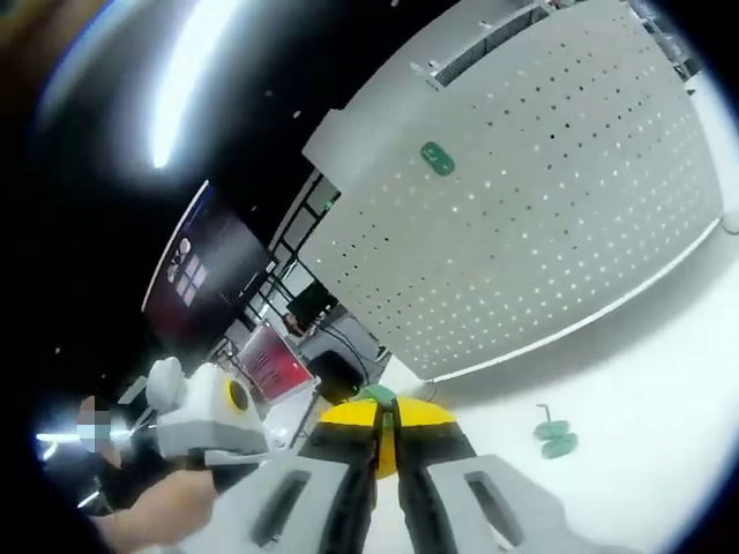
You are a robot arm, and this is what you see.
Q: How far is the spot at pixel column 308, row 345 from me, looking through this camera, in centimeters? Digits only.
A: 280.6
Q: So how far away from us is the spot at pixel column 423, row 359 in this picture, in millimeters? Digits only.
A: 450
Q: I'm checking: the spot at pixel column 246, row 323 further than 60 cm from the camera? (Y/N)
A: Y
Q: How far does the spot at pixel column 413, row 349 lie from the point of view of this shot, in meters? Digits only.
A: 0.442
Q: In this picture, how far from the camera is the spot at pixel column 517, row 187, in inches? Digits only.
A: 9.2
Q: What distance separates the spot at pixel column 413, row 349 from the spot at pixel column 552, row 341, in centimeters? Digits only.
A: 24.9
